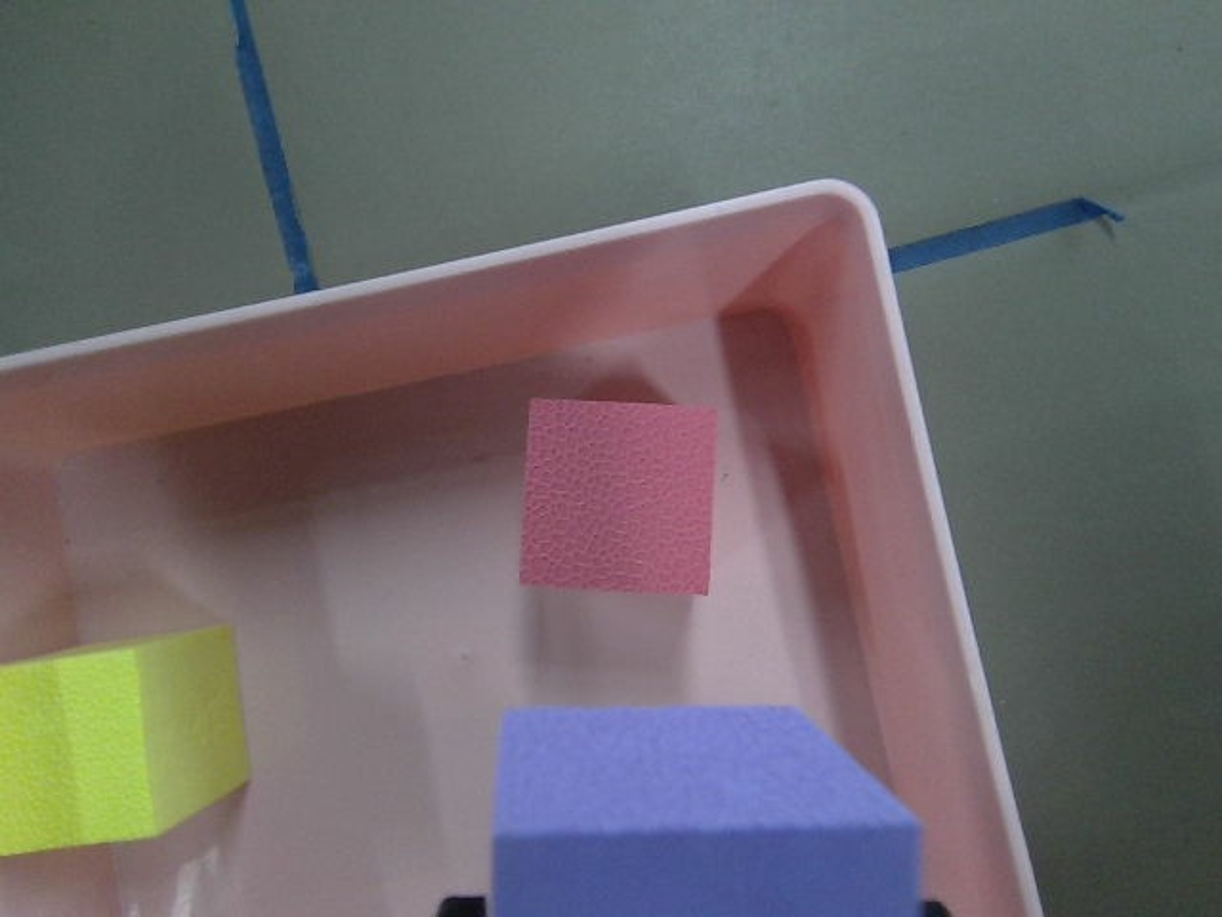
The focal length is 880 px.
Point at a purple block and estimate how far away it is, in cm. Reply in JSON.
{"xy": [669, 810], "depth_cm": 11.5}
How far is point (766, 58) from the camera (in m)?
0.359
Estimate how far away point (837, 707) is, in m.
0.334
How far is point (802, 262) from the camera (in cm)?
29.5
